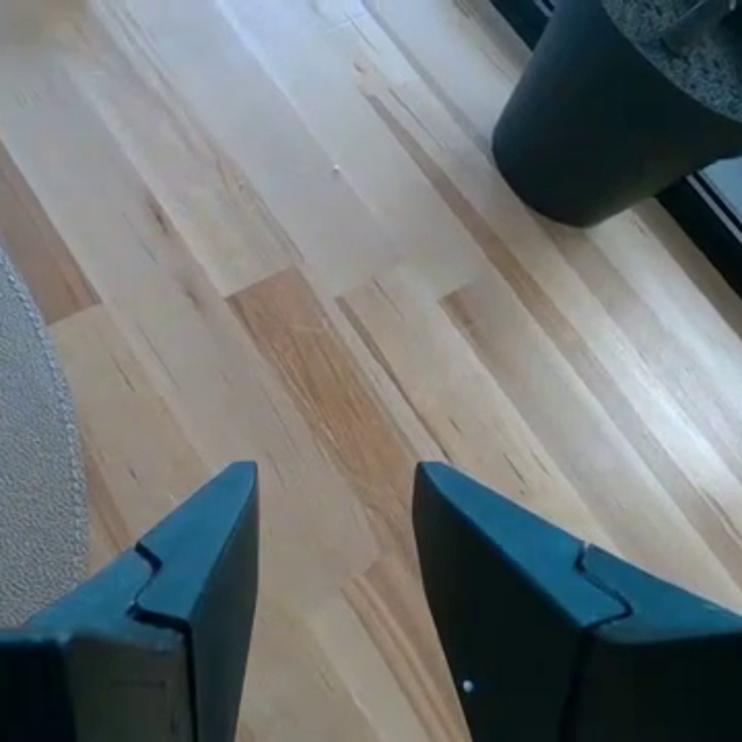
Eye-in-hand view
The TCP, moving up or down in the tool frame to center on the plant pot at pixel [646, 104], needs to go six centimetres up.
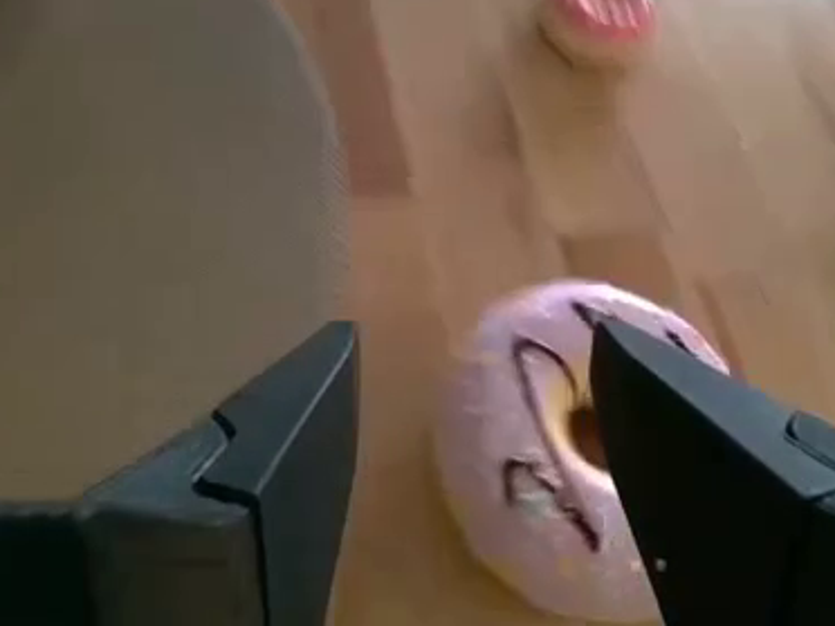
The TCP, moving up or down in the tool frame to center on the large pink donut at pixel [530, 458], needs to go five centimetres down.
